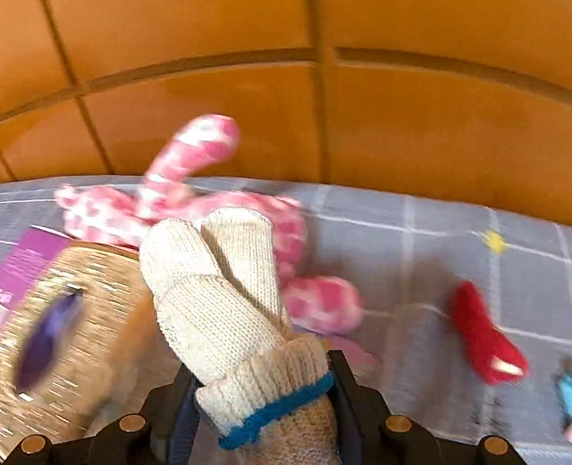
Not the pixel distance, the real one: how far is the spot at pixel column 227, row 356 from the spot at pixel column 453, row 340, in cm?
23.8
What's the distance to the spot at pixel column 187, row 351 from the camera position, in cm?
9.5
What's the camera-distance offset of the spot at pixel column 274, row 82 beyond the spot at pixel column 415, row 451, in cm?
30.7
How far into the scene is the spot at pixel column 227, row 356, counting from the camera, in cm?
9.1
